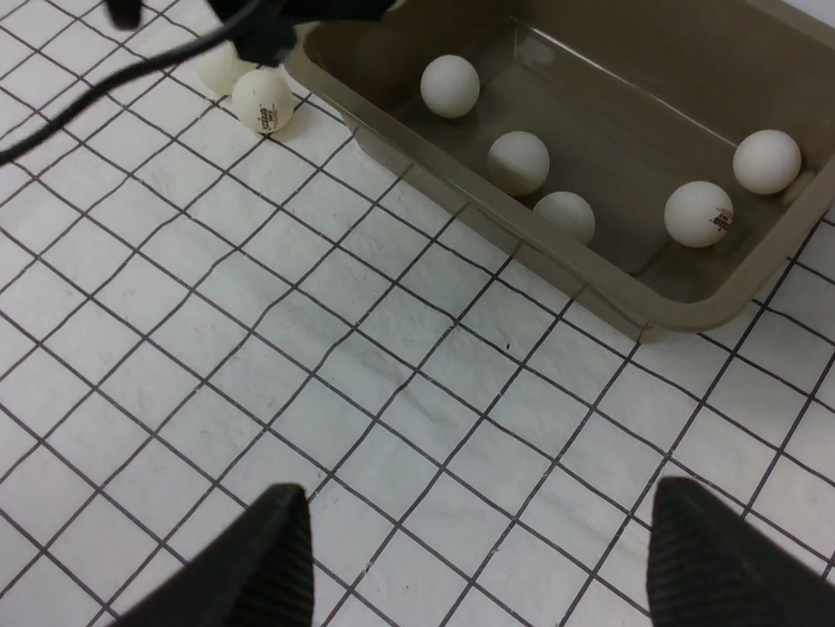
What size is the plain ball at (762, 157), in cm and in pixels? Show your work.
Physical size ~ 3.9 cm
Edges: (744, 139), (789, 184)
Apparent size = sqrt((789 - 744)**2 + (184 - 139)**2) = 64 px
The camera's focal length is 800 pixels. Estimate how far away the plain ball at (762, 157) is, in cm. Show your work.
Depth = focal length * physical size / apparent size = 800 * 3.9 / 64 = 48.8 cm
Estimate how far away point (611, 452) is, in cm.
44.4
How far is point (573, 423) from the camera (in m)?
0.452
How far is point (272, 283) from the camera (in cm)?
49.4
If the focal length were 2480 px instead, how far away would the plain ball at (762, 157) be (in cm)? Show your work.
Depth = focal length * physical size / apparent size = 2480 * 3.9 / 64 = 151.1 cm
